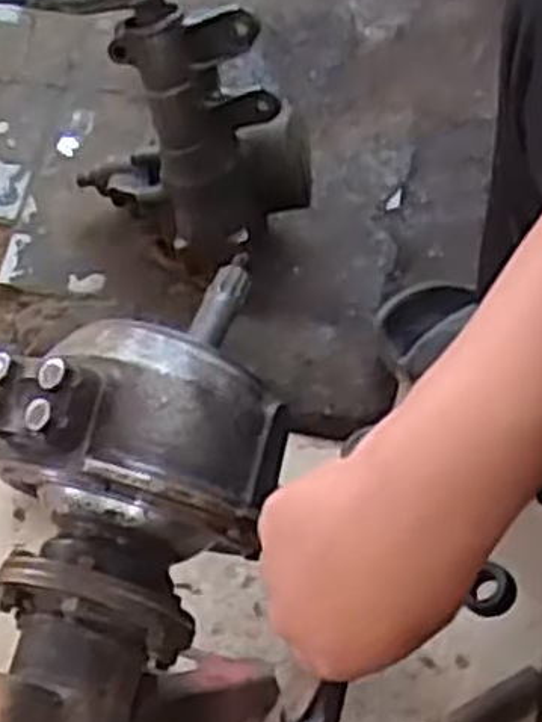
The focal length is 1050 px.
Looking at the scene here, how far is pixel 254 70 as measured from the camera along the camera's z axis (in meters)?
1.128

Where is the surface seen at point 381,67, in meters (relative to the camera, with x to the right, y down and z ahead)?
(0.113, -0.307, 1.126)

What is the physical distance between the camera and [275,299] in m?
1.018

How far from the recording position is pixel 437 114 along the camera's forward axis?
111.7cm

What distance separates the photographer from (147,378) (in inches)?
23.90

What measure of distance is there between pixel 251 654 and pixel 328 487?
1.628ft

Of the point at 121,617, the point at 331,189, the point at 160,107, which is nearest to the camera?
the point at 121,617

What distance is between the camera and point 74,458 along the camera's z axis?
0.583 metres

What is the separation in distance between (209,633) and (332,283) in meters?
0.360

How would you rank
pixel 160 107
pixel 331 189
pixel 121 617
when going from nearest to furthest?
pixel 121 617
pixel 160 107
pixel 331 189

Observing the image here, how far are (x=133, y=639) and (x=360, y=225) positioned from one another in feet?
1.868

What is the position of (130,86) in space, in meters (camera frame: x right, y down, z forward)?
(-0.156, -0.301, 1.149)

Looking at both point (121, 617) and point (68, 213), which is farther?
point (68, 213)

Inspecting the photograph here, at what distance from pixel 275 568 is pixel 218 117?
21.48 inches

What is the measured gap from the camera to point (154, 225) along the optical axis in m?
1.074

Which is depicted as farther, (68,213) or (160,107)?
(68,213)

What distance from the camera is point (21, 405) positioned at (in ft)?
1.916

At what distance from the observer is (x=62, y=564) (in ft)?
1.926

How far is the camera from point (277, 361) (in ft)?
3.208

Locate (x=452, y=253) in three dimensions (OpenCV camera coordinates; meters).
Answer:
(0.174, -0.104, 1.047)

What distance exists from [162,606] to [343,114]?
2.126 feet

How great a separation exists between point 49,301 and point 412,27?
0.469 m
